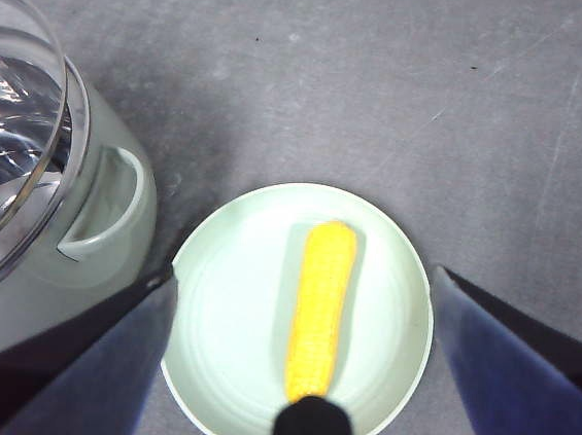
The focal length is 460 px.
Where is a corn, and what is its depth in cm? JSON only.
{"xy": [330, 252], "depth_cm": 33.9}
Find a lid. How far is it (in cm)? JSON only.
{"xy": [15, 64], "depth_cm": 35.1}
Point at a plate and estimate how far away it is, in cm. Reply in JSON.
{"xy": [238, 264], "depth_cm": 37.7}
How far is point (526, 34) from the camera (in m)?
0.472
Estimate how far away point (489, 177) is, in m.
0.400
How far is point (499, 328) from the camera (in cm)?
9.5
